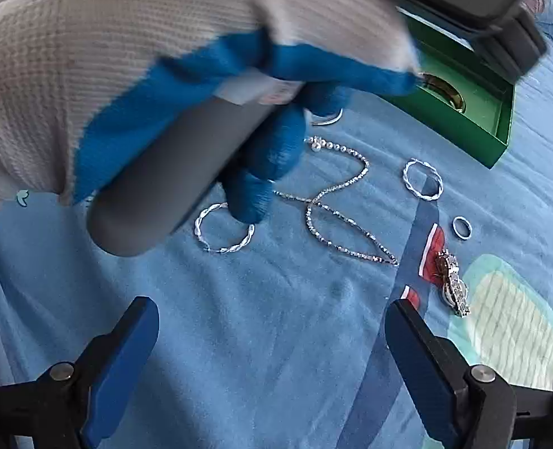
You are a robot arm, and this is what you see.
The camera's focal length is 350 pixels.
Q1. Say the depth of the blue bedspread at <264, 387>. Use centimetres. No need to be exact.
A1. Roughly 19 centimetres

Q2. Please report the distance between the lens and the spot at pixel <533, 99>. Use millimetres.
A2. Roughly 462 millimetres

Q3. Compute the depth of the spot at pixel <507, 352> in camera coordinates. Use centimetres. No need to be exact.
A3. Roughly 21 centimetres

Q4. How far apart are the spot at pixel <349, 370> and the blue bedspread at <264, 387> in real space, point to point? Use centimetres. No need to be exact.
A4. Roughly 5 centimetres

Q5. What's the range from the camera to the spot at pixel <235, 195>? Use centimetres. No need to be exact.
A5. Roughly 11 centimetres

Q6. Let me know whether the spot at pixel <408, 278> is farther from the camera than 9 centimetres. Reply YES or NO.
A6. YES

